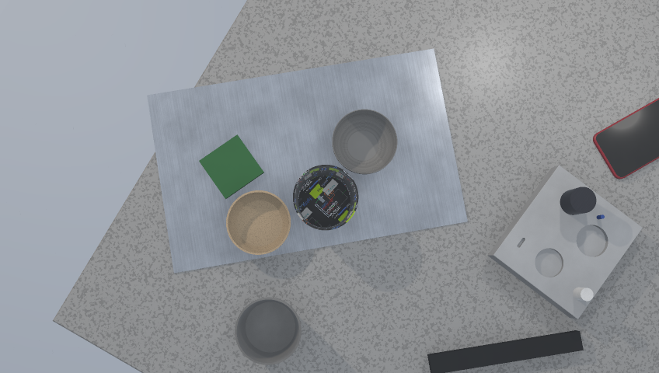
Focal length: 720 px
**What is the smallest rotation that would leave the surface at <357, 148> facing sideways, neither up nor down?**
90 degrees.

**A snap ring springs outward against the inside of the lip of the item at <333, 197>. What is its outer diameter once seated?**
8.2 centimeters.

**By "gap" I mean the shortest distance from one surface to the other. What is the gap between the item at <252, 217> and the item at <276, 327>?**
5.8 centimeters.

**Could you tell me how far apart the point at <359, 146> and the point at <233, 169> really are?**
18.0 centimeters.

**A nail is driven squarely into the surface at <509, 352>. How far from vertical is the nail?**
0 degrees.

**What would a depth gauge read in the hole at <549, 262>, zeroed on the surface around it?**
0.6 centimeters.

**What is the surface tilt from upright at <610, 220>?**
90 degrees.

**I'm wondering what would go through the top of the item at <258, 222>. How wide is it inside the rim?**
8.3 centimeters.

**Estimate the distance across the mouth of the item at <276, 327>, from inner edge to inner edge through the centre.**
8.0 centimeters.

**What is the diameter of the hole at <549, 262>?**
4.0 centimeters.

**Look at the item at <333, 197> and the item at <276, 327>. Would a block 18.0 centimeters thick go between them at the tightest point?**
No.

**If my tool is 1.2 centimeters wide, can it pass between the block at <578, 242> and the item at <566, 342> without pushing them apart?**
Yes.

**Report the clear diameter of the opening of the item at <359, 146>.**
8.7 centimeters.

